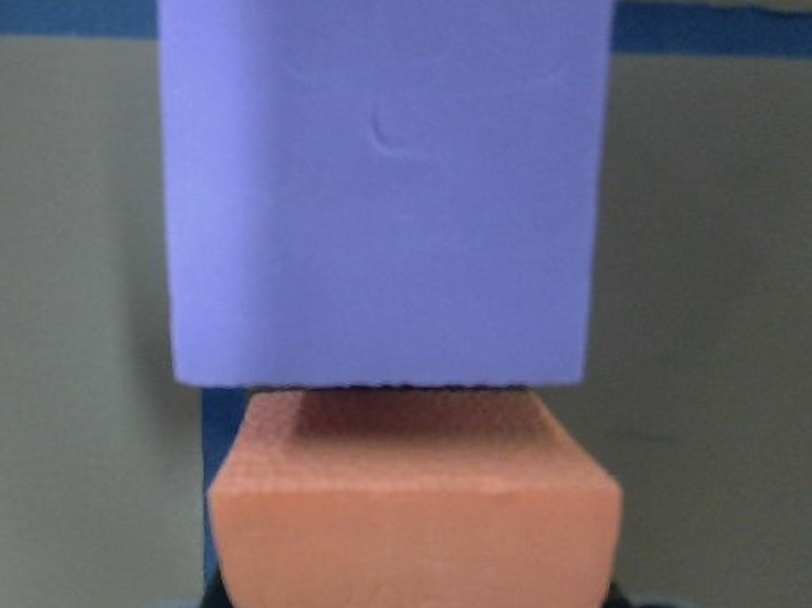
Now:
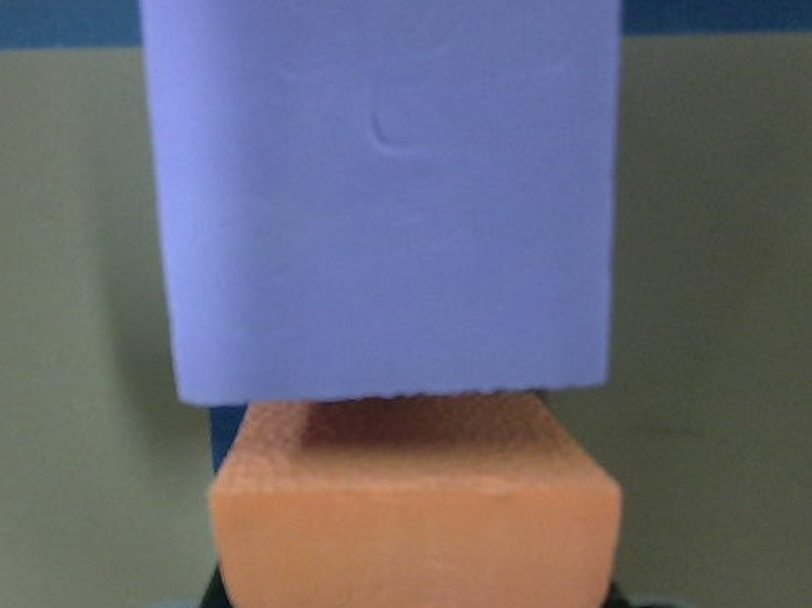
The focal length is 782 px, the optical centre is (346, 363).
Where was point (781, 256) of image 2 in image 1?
[759, 269]
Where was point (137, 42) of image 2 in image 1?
[154, 36]
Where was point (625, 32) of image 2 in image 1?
[616, 50]
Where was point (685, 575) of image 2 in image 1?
[657, 569]
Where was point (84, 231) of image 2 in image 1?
[92, 216]
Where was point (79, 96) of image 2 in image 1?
[93, 84]
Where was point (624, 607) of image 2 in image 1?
on the gripper
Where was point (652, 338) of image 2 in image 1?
[635, 342]
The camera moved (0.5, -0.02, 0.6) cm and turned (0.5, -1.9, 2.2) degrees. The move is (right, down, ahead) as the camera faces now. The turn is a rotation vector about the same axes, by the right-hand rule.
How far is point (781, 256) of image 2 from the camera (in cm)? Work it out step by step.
Match in image 1: (759, 269)
Lens distortion: small
With the camera's turn undone = (759, 269) rotated by (-0.5, 1.9, -2.2) degrees = (788, 258)
Shift in x = 788 - 781 = 7 px, too small to triangulate
Estimated depth ≈ 16.2 cm
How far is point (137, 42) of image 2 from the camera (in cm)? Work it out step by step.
Match in image 1: (154, 36)
Lens distortion: small
With the camera's turn undone = (154, 36) rotated by (-0.5, 1.9, -2.2) degrees = (170, 54)
Shift in x = 170 - 137 = 33 px
Pixels from centre = 170 - 346 = -176 px
Depth = (focal length · move right - pixels from centre · move ahead) / shift = (782 · 0.5 - (-176) · 0.6) / 33 = (391 - (-105.6)) / 33 = 496.6 / 33 = 15.0 cm
